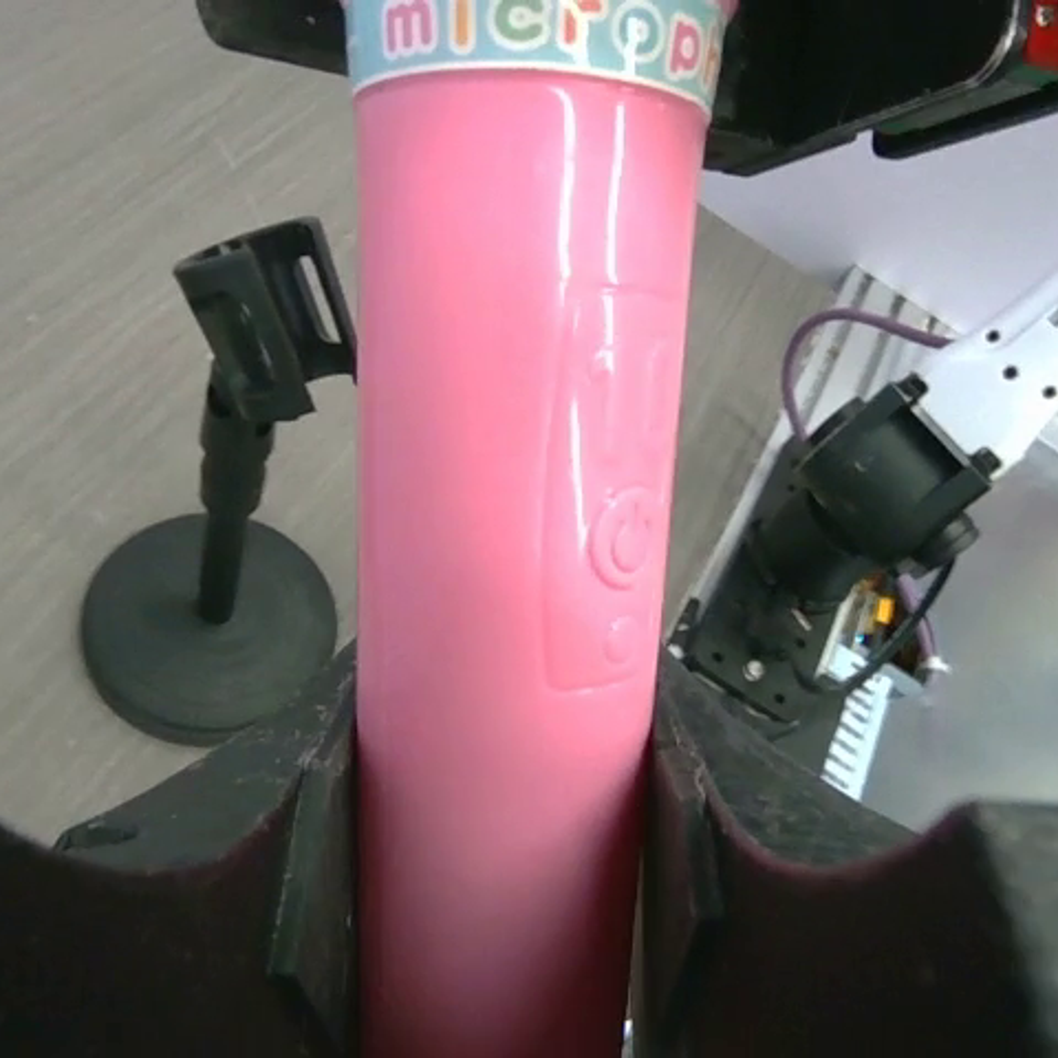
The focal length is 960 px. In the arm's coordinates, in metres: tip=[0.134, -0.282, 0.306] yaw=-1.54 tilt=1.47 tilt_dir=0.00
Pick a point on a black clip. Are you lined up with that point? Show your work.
Black clip: pixel (254, 281)
Going straight down, the gripper lands at: (495, 648)
Offset right in the image ≈ -0.049 m
Offset up in the image ≈ 0.120 m
Image right, in the arm's axes = (cos(yaw), sin(yaw)) = (cos(-1.54), sin(-1.54)) = (0.031, -1.000)
Image up, in the arm's axes = (-sin(yaw), cos(yaw)) = (1.000, 0.031)
Move = offset right × image right + offset up × image up = -0.049 × (0.031, -1.000) + 0.120 × (1.000, 0.031) = (0.118, 0.053) m
Goal = tip + move = (0.134, -0.282) + (0.118, 0.053) = (0.252, -0.229) m
Length of the move = √(0.118² + 0.053²) = 0.129 m
Lined up (within 0.02 m)? 0.129 ≥ 0.02, so no
